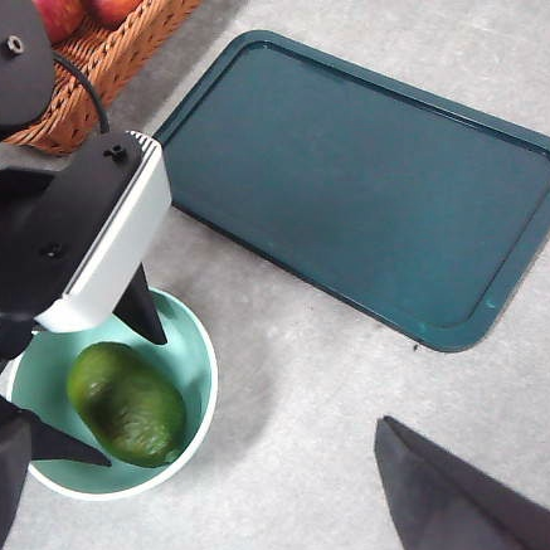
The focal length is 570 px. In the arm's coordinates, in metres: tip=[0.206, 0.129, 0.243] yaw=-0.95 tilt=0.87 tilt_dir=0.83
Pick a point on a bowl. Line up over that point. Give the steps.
Bowl: at (203, 360)
Where the gripper would land: (294, 533)
Offset right in the picture ~ -0.044 m
Offset up in the picture ~ 0.089 m
Picture right, in the arm's axes = (cos(yaw), sin(yaw)) = (cos(-0.95), sin(-0.95)) = (0.582, -0.813)
Picture up, in the arm's axes = (-sin(yaw), cos(yaw)) = (0.813, 0.582)
Move = offset right * picture right + offset up * picture up = -0.044 * (0.582, -0.813) + 0.089 * (0.813, 0.582) = (0.047, 0.088) m
New position = tip + move = (0.206, 0.129) + (0.047, 0.088) = (0.253, 0.217) m
Length of the move = sqrt(0.047**2 + 0.088**2) = 0.100 m
Already lined up (within 0.02 m)? 0.100 >= 0.02, so no
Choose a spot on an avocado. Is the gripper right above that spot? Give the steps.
Avocado: at (129, 403)
Where the gripper would land: (294, 533)
Offset right in the picture ~ -0.082 m
Offset up in the picture ~ 0.061 m
Picture right, in the arm's axes = (cos(yaw), sin(yaw)) = (cos(-0.95), sin(-0.95)) = (0.582, -0.813)
Picture up, in the arm's axes = (-sin(yaw), cos(yaw)) = (0.813, 0.582)
Move = offset right * picture right + offset up * picture up = -0.082 * (0.582, -0.813) + 0.061 * (0.813, 0.582) = (0.002, 0.102) m
New position = tip + move = (0.206, 0.129) + (0.002, 0.102) = (0.208, 0.231) m
Length of the move = sqrt(0.002**2 + 0.102**2) = 0.102 m
Lined up (within 0.02 m)? 0.102 >= 0.02, so no
